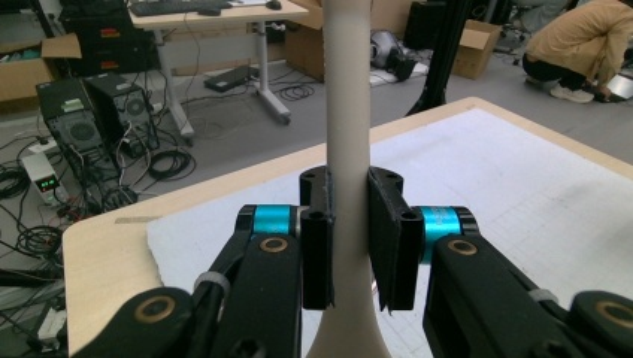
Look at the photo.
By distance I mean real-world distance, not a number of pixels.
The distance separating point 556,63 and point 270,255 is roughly 3.1 m.
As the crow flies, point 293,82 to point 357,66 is 2.5 m.
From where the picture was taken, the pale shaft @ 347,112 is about 0.1 m away.
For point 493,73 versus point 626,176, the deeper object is point 493,73.
